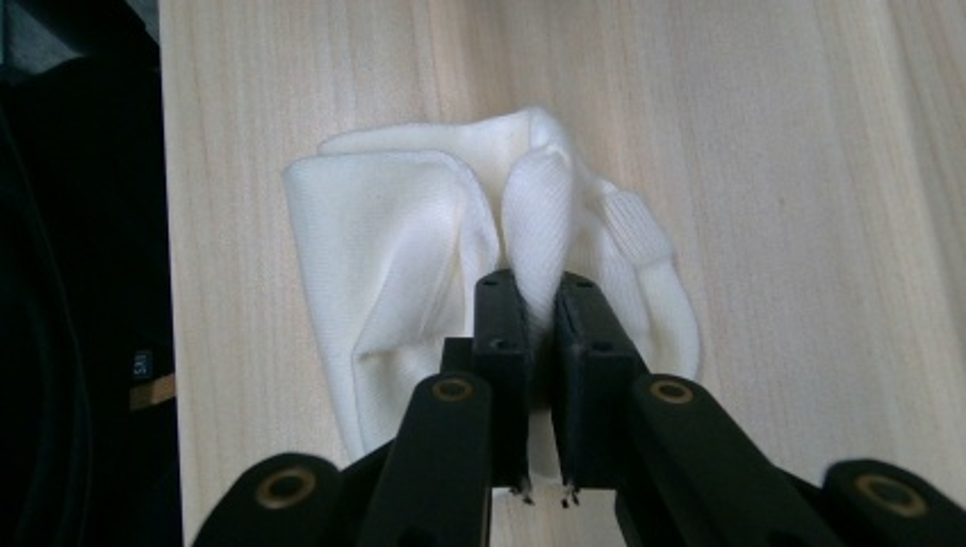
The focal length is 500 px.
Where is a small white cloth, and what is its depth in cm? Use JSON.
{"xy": [431, 203], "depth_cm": 9.6}
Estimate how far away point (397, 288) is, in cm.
9.5
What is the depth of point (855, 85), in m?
0.129
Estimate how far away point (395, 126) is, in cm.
10.8
